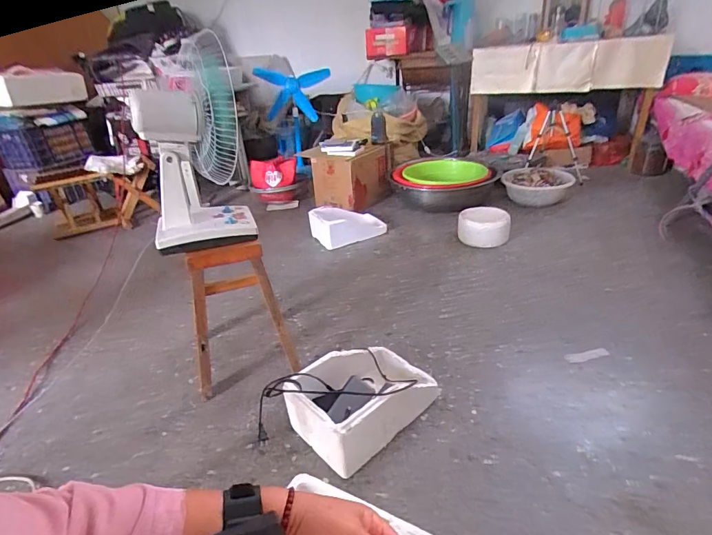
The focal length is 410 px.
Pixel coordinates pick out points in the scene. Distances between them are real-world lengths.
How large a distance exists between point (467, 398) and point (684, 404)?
54.3 centimetres

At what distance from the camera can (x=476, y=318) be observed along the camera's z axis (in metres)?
1.41

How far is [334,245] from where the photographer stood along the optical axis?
2.06 metres

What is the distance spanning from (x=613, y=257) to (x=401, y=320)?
1086mm

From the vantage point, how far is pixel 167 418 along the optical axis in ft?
3.73

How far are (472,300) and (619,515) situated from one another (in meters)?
0.81

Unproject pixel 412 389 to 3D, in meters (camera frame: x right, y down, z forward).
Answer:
(0.135, 0.294, 0.993)

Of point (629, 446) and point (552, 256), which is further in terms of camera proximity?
point (552, 256)

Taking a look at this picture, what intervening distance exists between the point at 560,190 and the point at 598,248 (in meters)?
0.56

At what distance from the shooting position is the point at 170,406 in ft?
3.85

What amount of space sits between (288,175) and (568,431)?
237.6 centimetres

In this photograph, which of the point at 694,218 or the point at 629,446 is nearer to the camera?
the point at 629,446

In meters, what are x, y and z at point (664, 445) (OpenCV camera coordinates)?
(0.713, 0.412, 0.955)

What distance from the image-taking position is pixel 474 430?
3.304 feet

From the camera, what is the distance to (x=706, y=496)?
0.85 metres

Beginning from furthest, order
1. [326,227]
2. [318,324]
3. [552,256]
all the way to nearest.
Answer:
[326,227]
[552,256]
[318,324]

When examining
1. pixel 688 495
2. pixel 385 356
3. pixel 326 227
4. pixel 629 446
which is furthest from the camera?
pixel 326 227

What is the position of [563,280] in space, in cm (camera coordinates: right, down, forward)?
(81.8, 5.3, 162.7)

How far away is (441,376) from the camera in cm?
118.3

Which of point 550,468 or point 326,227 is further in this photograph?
point 326,227

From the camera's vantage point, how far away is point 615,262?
1772mm

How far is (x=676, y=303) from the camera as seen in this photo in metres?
1.47

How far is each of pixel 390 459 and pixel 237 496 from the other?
2.057 feet
